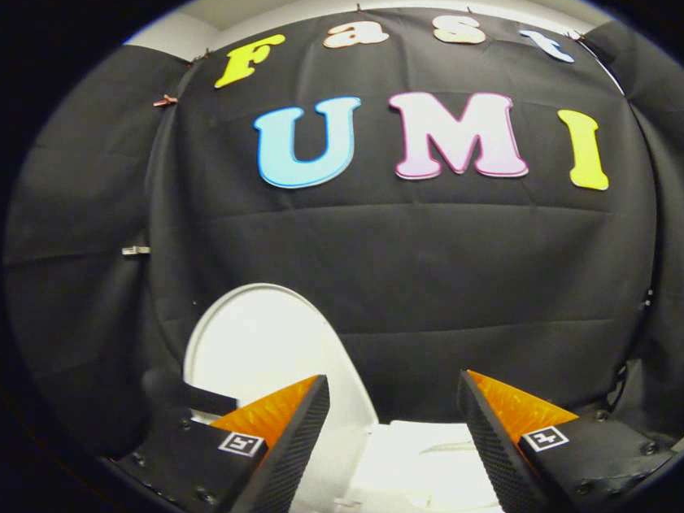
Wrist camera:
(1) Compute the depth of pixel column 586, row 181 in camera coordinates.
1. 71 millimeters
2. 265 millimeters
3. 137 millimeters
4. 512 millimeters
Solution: 4. 512 millimeters
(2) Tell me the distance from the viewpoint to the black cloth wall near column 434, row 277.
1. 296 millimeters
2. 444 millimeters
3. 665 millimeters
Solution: 3. 665 millimeters
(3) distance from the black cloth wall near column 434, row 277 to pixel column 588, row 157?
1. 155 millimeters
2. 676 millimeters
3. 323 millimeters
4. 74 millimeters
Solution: 2. 676 millimeters
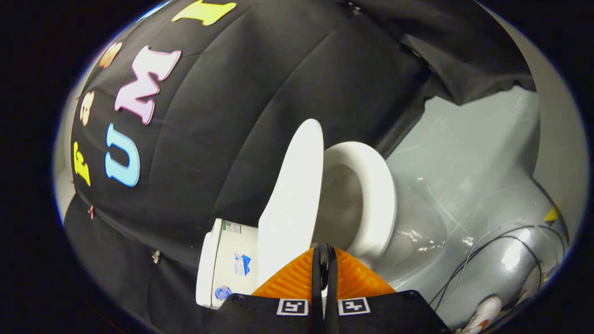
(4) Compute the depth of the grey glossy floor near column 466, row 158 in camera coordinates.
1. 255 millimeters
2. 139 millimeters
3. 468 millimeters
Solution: 3. 468 millimeters
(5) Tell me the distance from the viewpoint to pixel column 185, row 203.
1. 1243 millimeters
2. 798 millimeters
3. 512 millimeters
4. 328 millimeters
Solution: 2. 798 millimeters
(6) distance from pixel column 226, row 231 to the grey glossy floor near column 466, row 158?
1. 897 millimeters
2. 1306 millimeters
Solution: 1. 897 millimeters
